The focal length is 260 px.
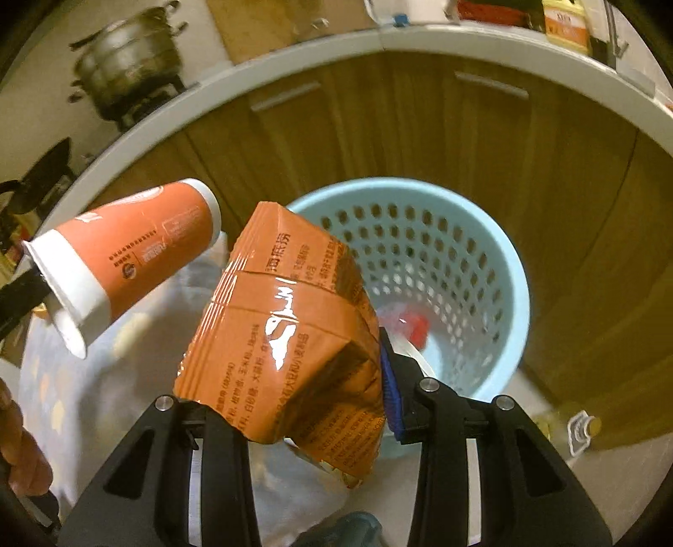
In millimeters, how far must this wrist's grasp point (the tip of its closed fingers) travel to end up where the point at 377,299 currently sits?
287

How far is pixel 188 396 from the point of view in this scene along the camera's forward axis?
0.061 metres

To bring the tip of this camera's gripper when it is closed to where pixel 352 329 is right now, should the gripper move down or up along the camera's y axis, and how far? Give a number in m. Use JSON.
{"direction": "up", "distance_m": 0.021}

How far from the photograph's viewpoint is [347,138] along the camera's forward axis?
0.536 m

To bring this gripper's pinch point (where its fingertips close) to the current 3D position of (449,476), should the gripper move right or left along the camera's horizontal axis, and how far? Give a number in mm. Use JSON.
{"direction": "right", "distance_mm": 25}

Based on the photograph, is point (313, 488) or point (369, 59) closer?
point (313, 488)

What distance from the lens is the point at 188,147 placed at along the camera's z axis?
379mm

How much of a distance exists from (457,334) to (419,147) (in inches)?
18.03

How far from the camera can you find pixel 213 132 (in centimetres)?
38.8

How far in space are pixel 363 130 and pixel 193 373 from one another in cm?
60.9

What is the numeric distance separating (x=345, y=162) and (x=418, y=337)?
0.439 m

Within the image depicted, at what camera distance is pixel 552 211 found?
312mm

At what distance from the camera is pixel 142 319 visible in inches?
6.37

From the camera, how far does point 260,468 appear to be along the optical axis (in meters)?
0.158

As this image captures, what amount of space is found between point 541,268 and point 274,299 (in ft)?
1.756

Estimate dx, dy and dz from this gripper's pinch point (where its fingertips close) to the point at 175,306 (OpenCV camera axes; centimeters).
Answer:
(-12.8, -1.1, 4.7)

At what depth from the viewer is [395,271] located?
1.190 ft

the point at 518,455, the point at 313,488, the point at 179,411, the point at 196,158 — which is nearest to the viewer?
the point at 518,455

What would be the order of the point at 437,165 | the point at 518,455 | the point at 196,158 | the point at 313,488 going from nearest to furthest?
1. the point at 518,455
2. the point at 313,488
3. the point at 196,158
4. the point at 437,165

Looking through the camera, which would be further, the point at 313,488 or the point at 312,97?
the point at 312,97

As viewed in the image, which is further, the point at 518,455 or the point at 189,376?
the point at 189,376

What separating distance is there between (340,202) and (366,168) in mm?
383

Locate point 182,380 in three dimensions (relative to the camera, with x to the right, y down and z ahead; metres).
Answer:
(-0.046, 0.032, 0.064)

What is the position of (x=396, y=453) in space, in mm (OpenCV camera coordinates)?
(36, 107, 124)

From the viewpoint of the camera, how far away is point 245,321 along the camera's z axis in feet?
0.223

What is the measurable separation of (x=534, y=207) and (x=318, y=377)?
477 mm

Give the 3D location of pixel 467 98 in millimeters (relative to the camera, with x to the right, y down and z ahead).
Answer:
(236, -313, 337)
